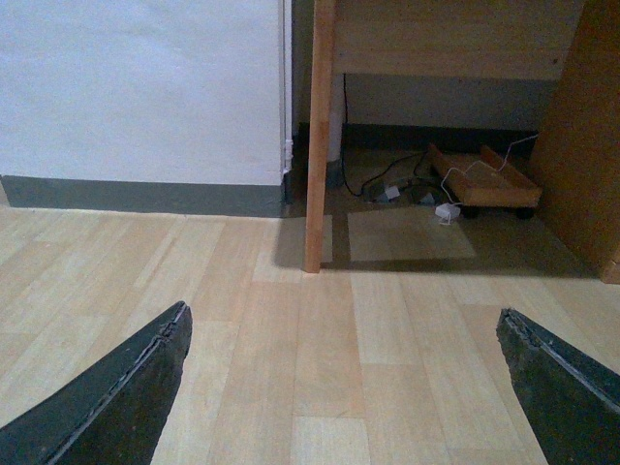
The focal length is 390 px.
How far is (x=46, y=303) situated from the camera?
33.80 inches

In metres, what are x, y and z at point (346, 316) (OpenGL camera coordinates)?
(0.081, -0.173, -0.854)

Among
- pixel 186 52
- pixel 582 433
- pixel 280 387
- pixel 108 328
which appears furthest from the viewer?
pixel 186 52

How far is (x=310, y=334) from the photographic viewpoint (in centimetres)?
80.3

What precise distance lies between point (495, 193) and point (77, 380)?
132.0 cm

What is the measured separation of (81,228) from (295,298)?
709mm

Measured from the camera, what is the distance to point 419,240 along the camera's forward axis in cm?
112.0

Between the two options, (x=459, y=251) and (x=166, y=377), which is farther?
(x=459, y=251)

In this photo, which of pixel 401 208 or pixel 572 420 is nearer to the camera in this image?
pixel 572 420

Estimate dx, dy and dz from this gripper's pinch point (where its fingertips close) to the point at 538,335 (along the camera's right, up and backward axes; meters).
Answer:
(0.042, 0.000, 0.016)

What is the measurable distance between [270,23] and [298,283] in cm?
65.2

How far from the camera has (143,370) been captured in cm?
7.6

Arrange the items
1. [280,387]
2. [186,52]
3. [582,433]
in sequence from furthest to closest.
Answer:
[186,52] → [280,387] → [582,433]

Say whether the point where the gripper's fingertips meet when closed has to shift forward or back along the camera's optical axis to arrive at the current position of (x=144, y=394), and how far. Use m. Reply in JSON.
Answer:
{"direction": "back", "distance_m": 0.024}

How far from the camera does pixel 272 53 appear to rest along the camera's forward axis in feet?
3.270

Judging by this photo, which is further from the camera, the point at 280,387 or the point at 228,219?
the point at 228,219

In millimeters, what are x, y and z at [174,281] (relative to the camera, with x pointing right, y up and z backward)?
(-327, -106, -937)

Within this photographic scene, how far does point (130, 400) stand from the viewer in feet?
0.239

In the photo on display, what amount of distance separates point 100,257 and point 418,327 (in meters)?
0.821

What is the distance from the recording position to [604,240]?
1.002 meters

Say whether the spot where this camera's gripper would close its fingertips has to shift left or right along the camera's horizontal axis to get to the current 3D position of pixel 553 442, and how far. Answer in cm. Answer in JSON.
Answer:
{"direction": "right", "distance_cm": 4.3}

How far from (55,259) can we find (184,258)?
335 millimetres

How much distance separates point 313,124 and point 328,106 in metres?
0.049

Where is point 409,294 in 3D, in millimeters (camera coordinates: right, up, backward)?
(237, -133, -919)

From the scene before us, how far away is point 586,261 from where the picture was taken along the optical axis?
1063 mm

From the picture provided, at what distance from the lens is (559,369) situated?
78 millimetres

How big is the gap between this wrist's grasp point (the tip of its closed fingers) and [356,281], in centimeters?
86.7
